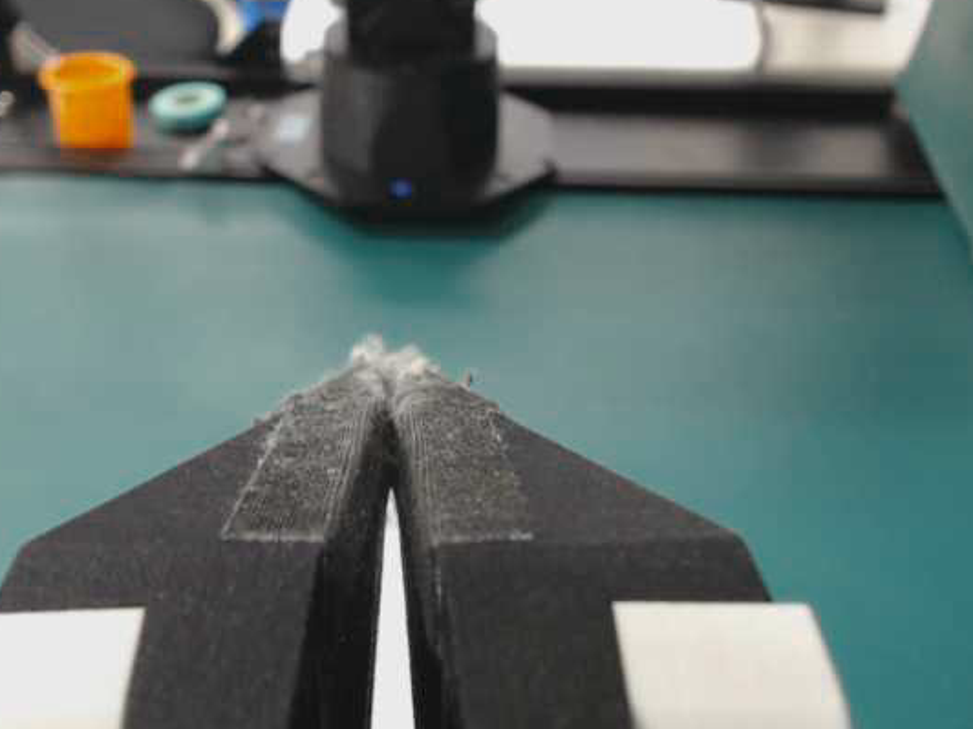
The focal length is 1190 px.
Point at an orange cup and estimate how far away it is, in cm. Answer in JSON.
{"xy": [88, 84], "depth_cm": 83.4}
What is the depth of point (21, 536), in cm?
53.8
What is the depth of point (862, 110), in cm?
97.0
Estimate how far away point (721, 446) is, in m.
0.605
